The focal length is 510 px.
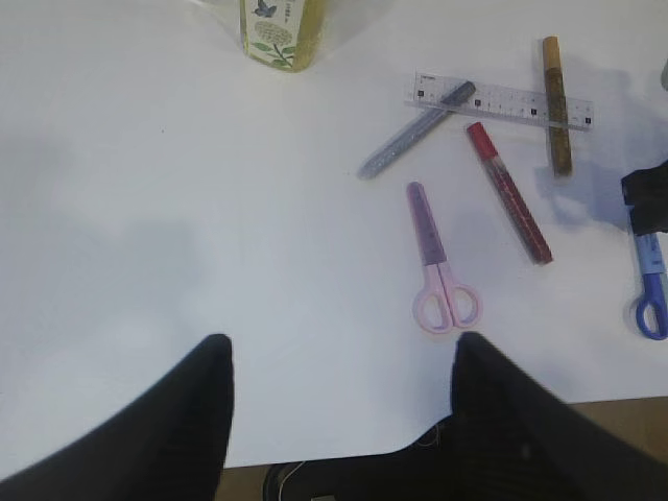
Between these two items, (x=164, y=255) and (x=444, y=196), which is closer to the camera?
(x=164, y=255)

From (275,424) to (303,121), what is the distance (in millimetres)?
235

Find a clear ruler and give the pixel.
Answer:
(501,101)

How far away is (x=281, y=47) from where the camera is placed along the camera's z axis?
0.394 meters

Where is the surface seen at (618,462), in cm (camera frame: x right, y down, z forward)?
(3.8, 3.1, 7.0)

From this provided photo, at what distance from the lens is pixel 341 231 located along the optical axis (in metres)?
0.405

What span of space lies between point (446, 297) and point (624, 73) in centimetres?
27.6

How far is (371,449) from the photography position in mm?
373

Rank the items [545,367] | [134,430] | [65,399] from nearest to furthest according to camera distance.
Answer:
[134,430], [65,399], [545,367]

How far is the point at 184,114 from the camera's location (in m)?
0.407

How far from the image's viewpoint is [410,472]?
0.484 m

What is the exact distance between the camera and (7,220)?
371 millimetres

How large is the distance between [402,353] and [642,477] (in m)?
0.331

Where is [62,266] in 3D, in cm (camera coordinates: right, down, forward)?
(-19.5, 2.4, 36.9)

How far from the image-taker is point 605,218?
0.440 m

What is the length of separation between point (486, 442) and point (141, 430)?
62mm

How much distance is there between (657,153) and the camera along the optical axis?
46.1 cm

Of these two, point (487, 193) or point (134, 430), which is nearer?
point (134, 430)
